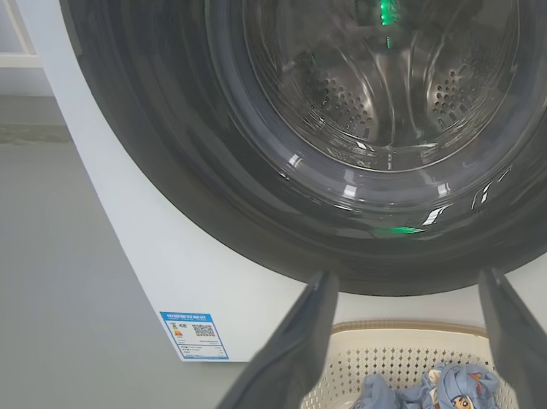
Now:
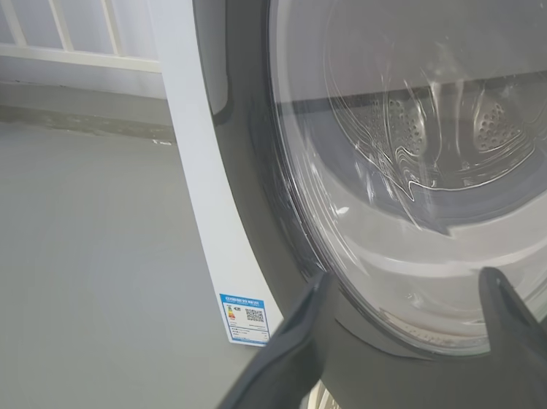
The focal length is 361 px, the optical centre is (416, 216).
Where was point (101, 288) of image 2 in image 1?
[32, 316]
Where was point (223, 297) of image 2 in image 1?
[164, 314]
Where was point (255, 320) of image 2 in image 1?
[205, 335]
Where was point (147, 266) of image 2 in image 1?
[84, 285]
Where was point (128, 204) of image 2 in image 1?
[58, 218]
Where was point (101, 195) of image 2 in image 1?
[27, 212]
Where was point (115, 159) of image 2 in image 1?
[39, 169]
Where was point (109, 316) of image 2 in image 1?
[43, 347]
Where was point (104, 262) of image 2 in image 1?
[35, 286]
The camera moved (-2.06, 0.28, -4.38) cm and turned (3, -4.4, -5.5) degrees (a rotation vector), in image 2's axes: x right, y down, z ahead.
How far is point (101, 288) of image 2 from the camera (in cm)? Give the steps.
In image 1: (32, 316)
Lens distortion: too large to triangulate
Depth ≈ 66.0 cm
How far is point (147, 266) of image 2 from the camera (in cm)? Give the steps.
In image 1: (84, 285)
Lens distortion: too large to triangulate
Depth ≈ 72.6 cm
